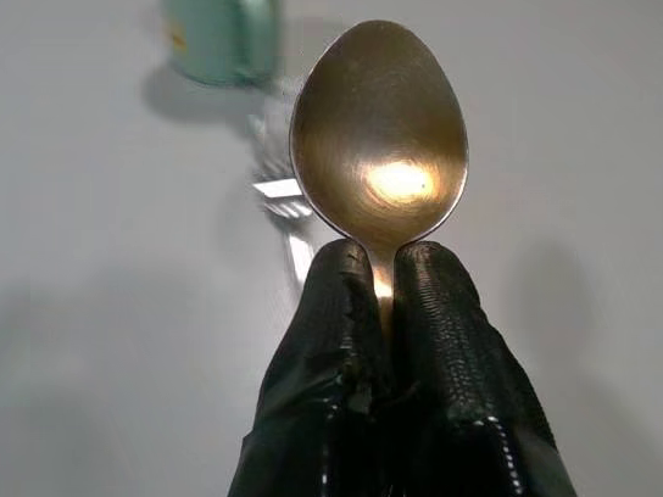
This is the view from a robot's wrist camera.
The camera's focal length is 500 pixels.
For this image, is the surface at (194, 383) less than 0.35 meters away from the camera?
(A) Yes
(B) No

(A) Yes

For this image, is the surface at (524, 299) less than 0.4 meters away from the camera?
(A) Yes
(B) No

(A) Yes

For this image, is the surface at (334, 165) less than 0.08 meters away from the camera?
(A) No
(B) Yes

(A) No

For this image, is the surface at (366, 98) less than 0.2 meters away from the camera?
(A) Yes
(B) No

(A) Yes

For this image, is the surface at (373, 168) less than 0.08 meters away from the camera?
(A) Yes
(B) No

(B) No

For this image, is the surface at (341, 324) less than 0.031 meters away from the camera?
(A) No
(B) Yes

(A) No

